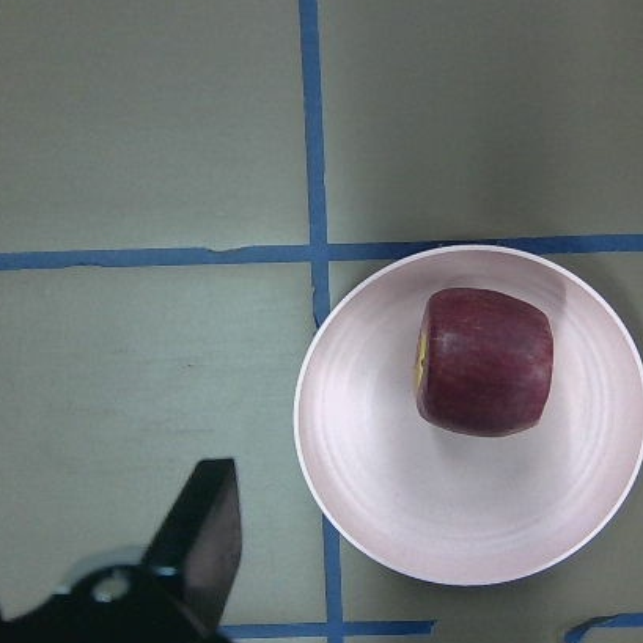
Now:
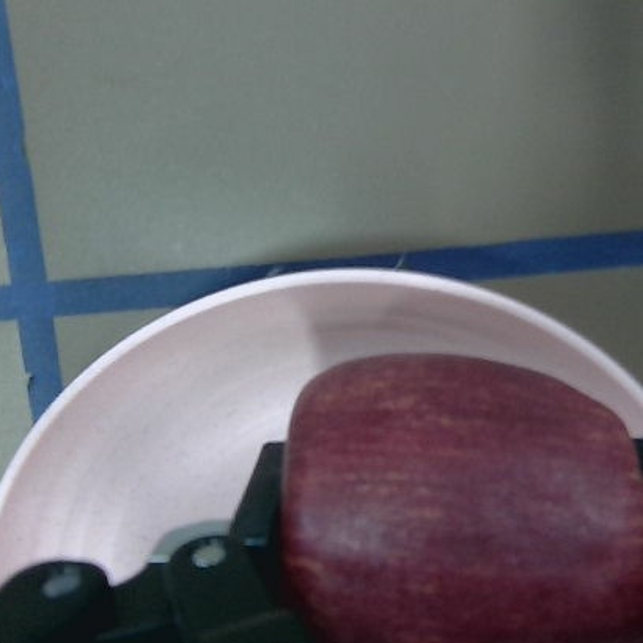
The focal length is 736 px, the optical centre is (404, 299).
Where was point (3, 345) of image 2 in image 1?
[302, 273]
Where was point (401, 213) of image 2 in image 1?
[500, 219]
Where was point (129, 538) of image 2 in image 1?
[358, 370]
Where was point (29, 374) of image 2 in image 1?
[313, 288]
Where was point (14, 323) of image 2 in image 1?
[309, 263]
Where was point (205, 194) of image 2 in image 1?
[407, 206]
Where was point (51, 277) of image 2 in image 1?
[329, 241]
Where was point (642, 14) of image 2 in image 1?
[619, 133]
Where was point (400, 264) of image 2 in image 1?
[498, 244]
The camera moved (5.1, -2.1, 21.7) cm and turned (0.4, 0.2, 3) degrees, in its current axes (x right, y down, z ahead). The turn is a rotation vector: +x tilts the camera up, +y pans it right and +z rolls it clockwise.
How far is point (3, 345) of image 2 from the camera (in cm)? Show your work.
In image 1: (302, 273)
Lens distortion: small
Without the rotation = (302, 273) rotated by (-0.4, -0.2, -3) degrees = (298, 284)
Parallax in x = 298 − 3 = 295 px
Pixels from centre = 298 − 404 = -106 px
Depth = (focal length × move right − pixels from centre × move ahead) ÷ parallax = (736 × 5.1 − (-106) × 21.7) ÷ 295 = (3753.6 − (-2300.2)) ÷ 295 = 6053.8 ÷ 295 = 20.5 cm
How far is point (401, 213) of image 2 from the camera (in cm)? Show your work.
In image 1: (500, 219)
Lens distortion: small
Without the rotation = (500, 219) rotated by (-0.4, -0.2, -3) degrees = (493, 219)
Parallax in x = 493 − 401 = 92 px
Pixels from centre = 493 − 404 = 89 px
Depth = (focal length × move right − pixels from centre × move ahead) ÷ parallax = (736 × 5.1 − 89 × 21.7) ÷ 92 = (3753.6 − 1931.3) ÷ 92 = 1822.3 ÷ 92 = 19.8 cm
